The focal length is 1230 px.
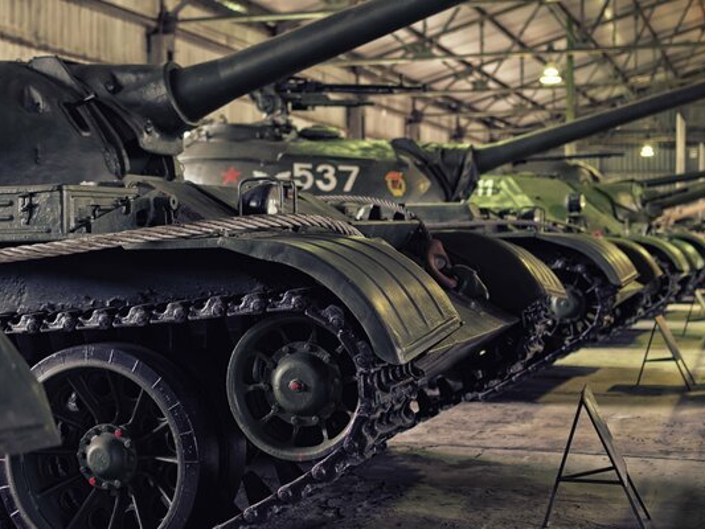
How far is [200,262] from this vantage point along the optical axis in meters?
4.97

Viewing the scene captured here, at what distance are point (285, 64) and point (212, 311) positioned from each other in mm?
1475

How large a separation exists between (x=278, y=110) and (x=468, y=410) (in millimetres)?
3400

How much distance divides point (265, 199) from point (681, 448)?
353 cm

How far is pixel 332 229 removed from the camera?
5.47m

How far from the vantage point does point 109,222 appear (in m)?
4.97

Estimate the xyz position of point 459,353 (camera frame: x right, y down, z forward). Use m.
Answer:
(0.55, 0.46, 6.34)

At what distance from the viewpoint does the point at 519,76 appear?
118 ft

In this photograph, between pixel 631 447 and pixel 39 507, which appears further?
pixel 631 447

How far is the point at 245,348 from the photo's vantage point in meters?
4.85

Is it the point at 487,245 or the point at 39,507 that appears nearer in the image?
the point at 39,507

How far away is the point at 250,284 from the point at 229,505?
96 cm

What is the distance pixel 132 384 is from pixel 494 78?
3050 centimetres

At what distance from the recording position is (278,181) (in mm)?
5530

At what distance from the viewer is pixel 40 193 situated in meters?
4.86

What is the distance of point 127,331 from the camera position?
5220 millimetres

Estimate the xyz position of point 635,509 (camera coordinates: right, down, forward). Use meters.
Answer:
(1.22, 1.06, 5.34)

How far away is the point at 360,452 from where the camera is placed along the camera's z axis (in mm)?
4688

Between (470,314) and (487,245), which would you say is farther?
(487,245)

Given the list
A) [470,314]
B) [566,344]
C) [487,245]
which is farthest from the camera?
[566,344]

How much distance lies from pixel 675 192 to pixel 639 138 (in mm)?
24352

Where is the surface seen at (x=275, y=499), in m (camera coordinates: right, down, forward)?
(-0.30, 0.91, 4.78)

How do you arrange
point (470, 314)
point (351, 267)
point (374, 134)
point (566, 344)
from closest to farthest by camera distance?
point (351, 267)
point (470, 314)
point (566, 344)
point (374, 134)
